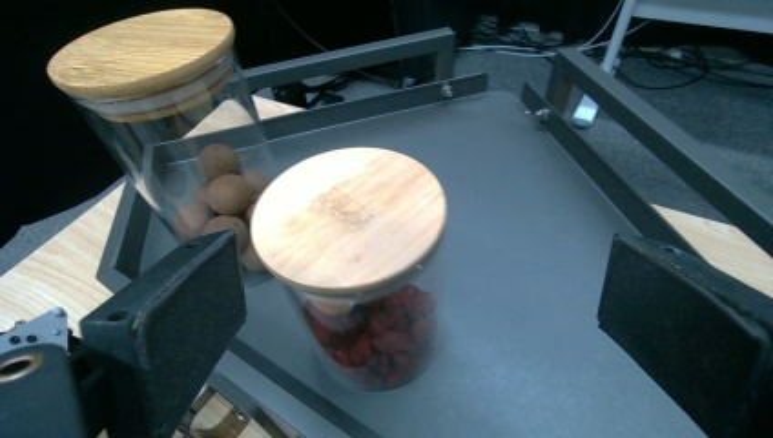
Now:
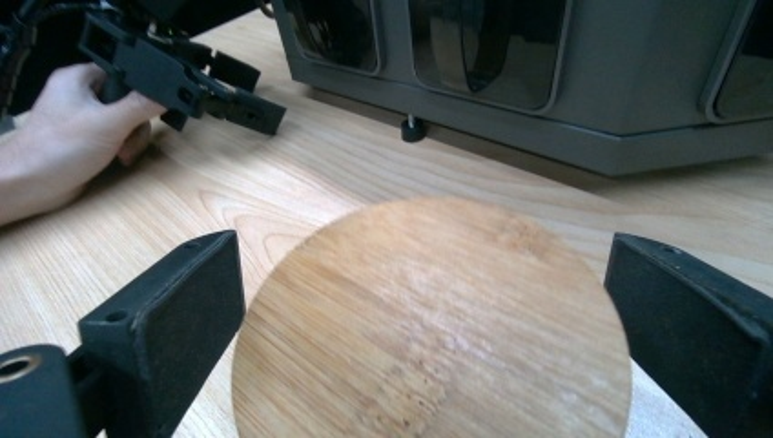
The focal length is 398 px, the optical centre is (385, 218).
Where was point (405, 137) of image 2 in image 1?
out of view
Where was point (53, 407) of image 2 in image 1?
on the gripper
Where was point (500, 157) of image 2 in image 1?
out of view
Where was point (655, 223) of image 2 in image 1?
out of view
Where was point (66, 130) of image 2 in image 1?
out of view
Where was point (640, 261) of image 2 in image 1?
on the gripper
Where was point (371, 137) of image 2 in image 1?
out of view
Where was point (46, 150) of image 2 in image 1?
out of view
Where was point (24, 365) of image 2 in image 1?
on the gripper
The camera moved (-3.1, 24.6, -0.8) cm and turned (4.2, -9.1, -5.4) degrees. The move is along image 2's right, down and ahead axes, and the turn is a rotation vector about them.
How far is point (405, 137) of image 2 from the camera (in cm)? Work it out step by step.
In image 1: out of view, so can't triangulate
Depth by eye ≈ 26.6 cm
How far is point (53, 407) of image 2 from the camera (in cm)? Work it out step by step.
In image 1: it moves with the camera, so can't triangulate
Depth by eye ≈ 4.7 cm
